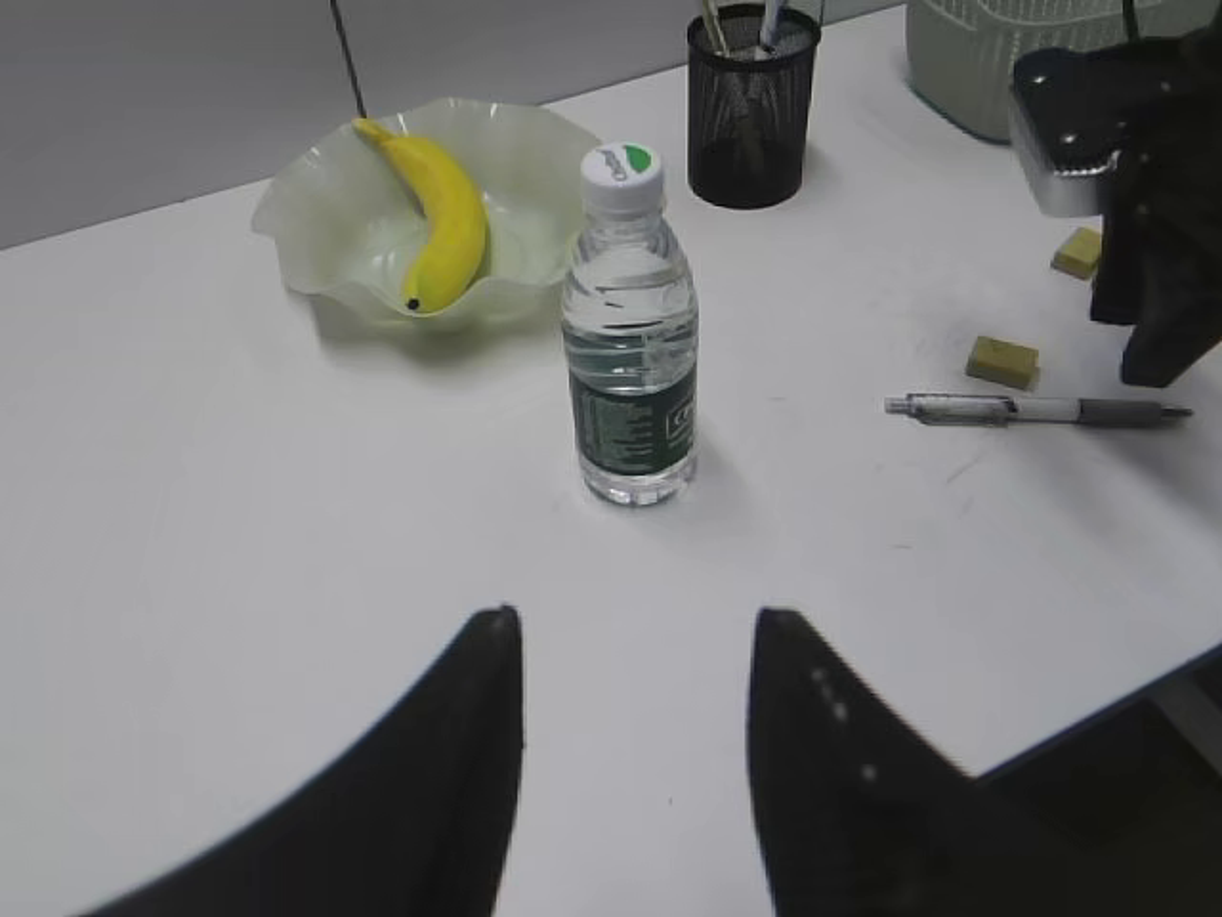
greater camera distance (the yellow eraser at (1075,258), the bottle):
the yellow eraser
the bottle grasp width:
5 cm
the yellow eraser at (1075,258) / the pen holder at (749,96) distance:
21 cm
